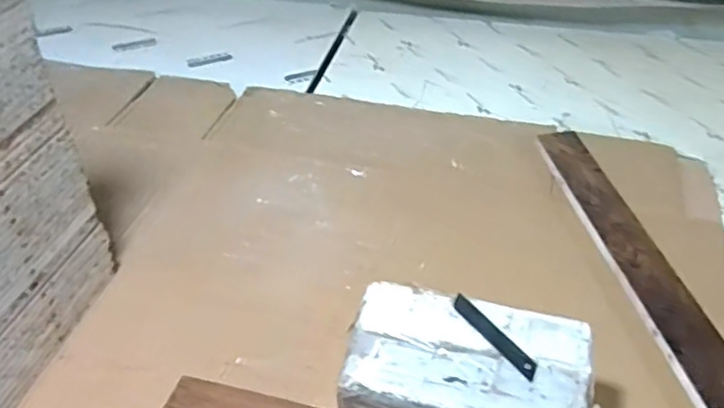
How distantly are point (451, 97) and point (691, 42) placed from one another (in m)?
0.458

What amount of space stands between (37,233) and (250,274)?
22.8cm

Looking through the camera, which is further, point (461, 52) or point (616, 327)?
point (461, 52)

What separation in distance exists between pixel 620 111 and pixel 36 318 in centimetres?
84.4

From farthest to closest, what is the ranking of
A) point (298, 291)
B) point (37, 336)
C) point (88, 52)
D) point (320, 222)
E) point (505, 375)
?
point (88, 52)
point (320, 222)
point (298, 291)
point (37, 336)
point (505, 375)

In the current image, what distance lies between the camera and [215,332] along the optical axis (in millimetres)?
682

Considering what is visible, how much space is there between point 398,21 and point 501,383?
2.799ft

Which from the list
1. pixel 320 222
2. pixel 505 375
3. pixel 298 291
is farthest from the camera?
pixel 320 222

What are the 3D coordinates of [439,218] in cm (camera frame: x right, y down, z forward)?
(9.7, 1.8, 80.8)

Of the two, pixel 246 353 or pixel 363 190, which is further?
pixel 363 190

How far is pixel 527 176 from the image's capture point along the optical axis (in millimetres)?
864

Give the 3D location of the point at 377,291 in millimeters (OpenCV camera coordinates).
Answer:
(14, 81, 598)

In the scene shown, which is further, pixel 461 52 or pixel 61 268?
pixel 461 52

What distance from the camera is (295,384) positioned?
647 millimetres

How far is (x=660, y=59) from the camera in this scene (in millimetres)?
1078

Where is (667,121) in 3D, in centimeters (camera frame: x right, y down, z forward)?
(46.1, -12.5, 97.0)

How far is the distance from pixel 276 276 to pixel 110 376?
20.2 centimetres

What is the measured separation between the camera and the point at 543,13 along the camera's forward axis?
1.186 meters

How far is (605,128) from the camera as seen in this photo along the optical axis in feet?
3.181

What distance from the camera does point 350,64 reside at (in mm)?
1117

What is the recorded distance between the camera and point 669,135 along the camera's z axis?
94.6cm

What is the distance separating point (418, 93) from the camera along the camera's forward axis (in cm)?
104.5

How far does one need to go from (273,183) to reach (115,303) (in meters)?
0.260
